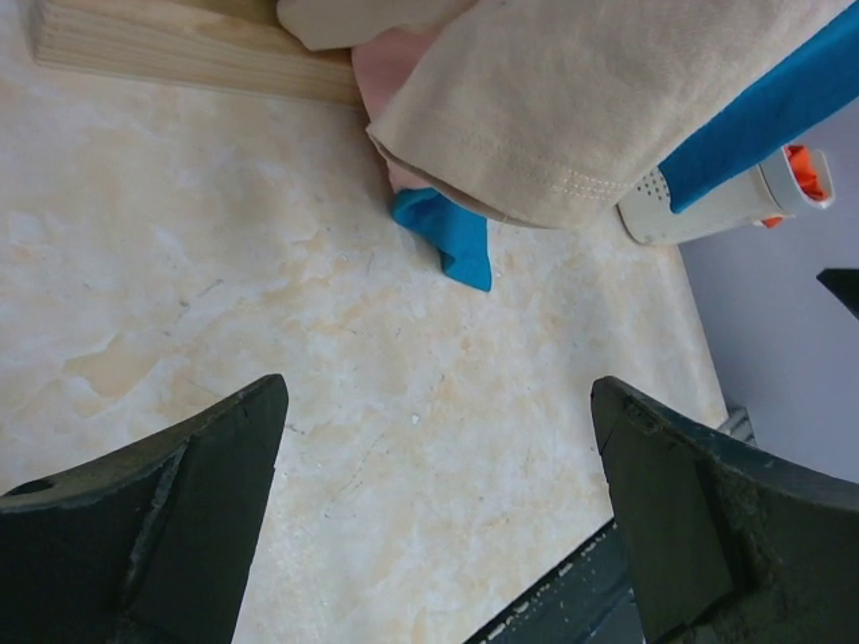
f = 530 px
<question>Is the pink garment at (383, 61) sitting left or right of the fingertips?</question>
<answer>Left for the pink garment at (383, 61).</answer>
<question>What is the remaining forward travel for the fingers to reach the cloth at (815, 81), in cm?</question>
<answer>16.3 cm or so.</answer>
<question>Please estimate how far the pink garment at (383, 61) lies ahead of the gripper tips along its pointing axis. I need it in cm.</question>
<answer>Roughly 25.0 cm.</answer>
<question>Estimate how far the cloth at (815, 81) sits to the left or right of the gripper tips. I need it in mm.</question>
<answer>175 mm to the right or so.</answer>
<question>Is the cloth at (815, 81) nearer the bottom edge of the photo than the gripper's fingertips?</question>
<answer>No.</answer>
